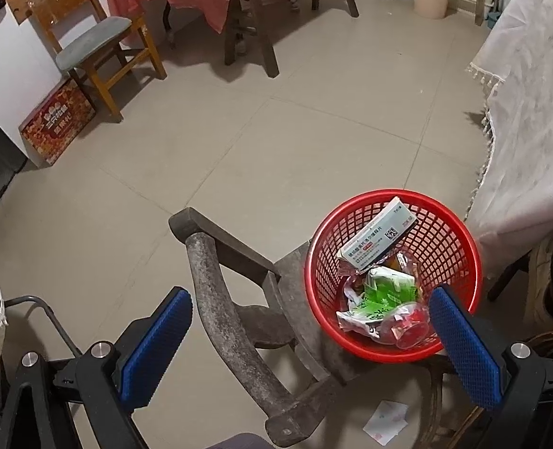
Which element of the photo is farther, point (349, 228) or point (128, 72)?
point (128, 72)

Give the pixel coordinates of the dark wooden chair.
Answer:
[225, 296]

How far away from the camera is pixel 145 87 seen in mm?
1367

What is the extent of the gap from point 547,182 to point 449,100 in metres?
1.005

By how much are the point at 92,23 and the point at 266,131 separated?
1.321 m

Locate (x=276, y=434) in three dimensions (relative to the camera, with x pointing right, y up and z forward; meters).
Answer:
(-0.005, -0.162, 0.184)

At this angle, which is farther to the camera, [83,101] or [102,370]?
[83,101]

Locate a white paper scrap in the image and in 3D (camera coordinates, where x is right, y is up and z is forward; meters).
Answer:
(385, 420), at (0.240, -0.474, 0.546)

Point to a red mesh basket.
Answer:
(446, 235)

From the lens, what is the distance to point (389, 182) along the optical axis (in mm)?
837

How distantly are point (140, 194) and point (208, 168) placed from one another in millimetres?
278

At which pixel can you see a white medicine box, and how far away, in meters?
(376,241), 0.353 meters

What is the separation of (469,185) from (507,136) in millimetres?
373

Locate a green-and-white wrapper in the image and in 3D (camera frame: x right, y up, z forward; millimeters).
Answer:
(382, 292), at (136, -90, 358)

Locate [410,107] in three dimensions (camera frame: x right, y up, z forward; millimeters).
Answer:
(506, 449, 972)

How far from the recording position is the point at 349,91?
1.058 metres

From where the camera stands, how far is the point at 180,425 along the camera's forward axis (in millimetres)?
620

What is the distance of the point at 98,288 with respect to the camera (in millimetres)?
840

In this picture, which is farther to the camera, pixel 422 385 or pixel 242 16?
pixel 242 16

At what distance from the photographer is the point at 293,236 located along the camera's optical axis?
2.664 ft

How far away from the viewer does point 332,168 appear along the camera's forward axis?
89.8 cm

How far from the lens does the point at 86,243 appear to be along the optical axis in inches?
36.89
